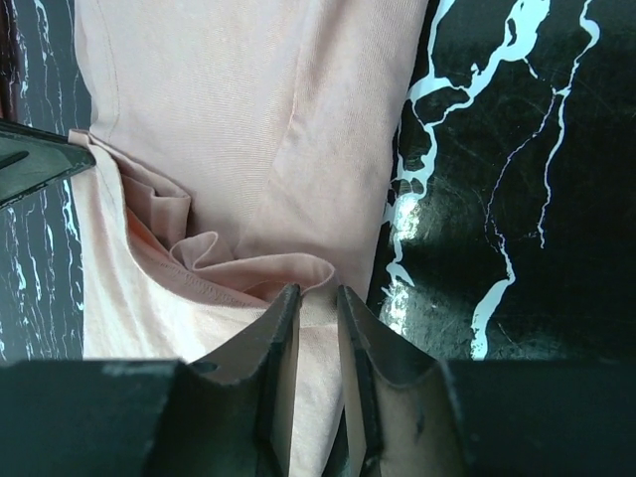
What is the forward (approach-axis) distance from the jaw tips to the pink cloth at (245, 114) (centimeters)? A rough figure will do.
8 cm
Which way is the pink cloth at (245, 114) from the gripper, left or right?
Left
